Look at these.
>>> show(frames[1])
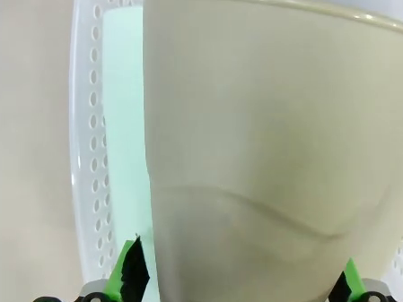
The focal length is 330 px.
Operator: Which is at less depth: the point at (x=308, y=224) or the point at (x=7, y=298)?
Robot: The point at (x=308, y=224)
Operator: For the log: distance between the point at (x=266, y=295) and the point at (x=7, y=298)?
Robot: ~32.1 centimetres
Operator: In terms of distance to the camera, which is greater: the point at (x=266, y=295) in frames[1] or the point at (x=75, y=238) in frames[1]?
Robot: The point at (x=75, y=238) in frames[1]
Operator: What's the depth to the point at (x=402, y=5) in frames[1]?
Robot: ~18.4 centimetres
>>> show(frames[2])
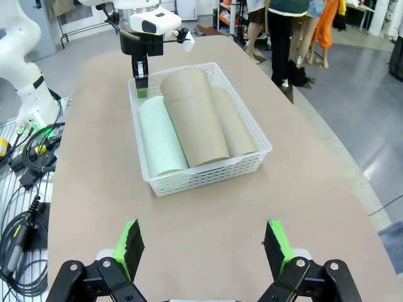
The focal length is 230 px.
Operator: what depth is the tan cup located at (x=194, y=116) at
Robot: ~33.8 centimetres
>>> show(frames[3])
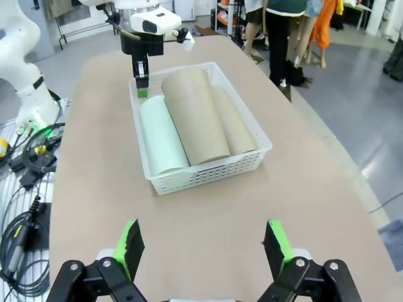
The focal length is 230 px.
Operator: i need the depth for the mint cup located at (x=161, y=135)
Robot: ~37.5 centimetres
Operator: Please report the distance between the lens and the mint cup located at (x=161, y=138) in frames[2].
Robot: ~37.0 centimetres
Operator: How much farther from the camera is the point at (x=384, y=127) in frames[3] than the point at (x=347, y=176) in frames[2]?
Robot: 34.2 centimetres
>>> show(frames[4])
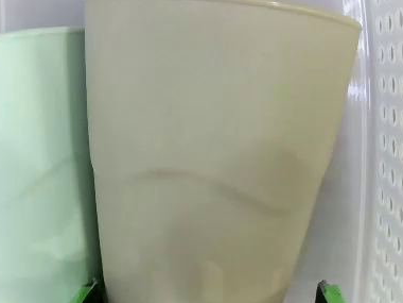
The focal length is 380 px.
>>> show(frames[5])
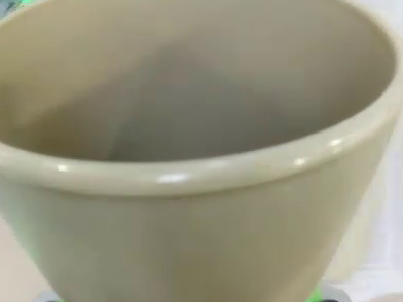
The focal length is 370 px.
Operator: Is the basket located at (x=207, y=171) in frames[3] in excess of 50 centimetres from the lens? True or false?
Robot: False
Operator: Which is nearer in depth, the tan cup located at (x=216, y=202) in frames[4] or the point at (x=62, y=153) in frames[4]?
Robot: The tan cup located at (x=216, y=202) in frames[4]
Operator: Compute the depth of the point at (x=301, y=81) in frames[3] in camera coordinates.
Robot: ~210.8 centimetres
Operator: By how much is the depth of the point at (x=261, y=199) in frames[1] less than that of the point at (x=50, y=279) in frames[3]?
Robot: 19.2 centimetres
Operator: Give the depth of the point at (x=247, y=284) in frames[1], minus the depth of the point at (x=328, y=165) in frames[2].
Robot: -32.2 centimetres
